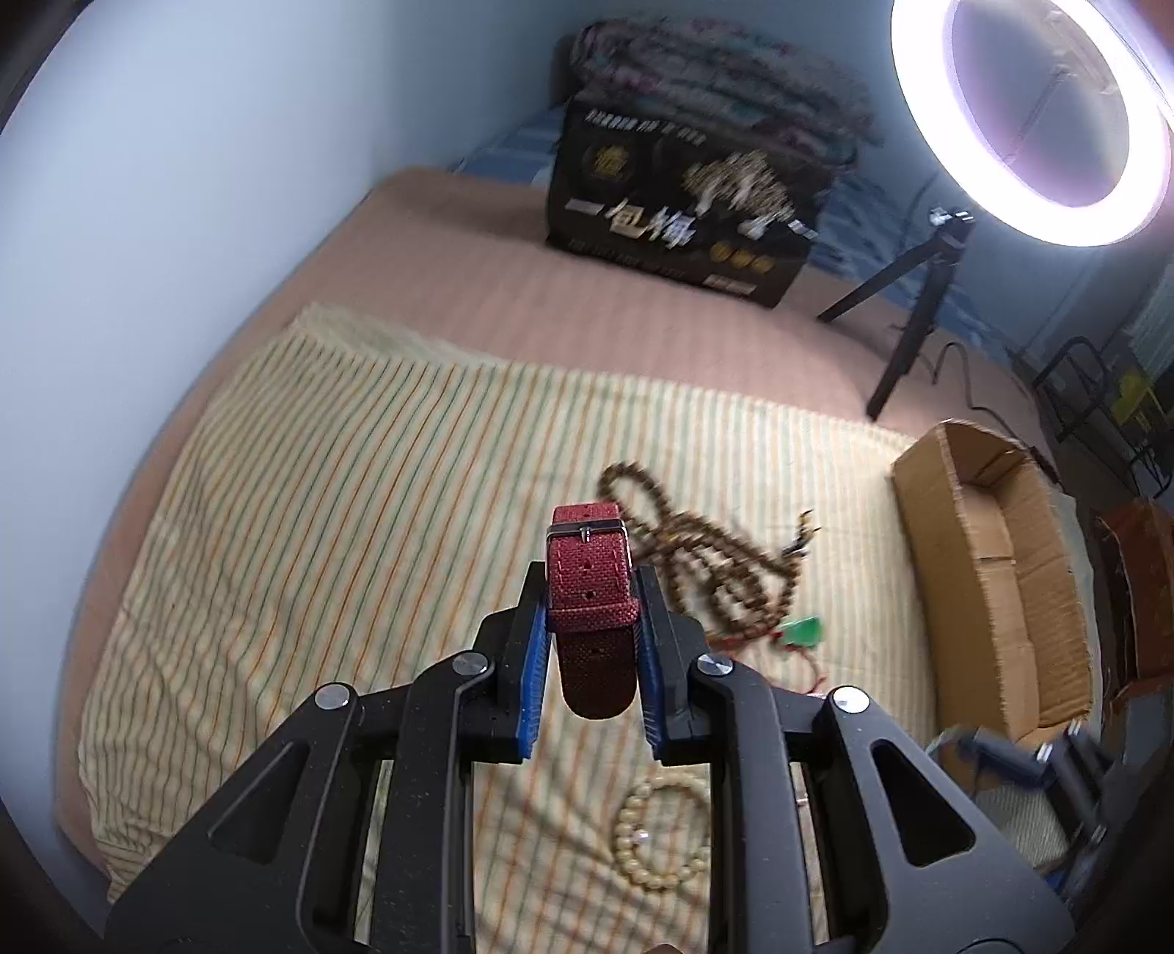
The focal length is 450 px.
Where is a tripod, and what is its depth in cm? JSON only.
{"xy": [943, 249], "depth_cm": 25.3}
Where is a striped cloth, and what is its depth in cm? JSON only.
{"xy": [365, 492], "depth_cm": 22.5}
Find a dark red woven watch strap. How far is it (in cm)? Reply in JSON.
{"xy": [593, 614], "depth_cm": 9.7}
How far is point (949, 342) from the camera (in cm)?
46.7
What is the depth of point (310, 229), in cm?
33.0
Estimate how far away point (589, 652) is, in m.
0.098
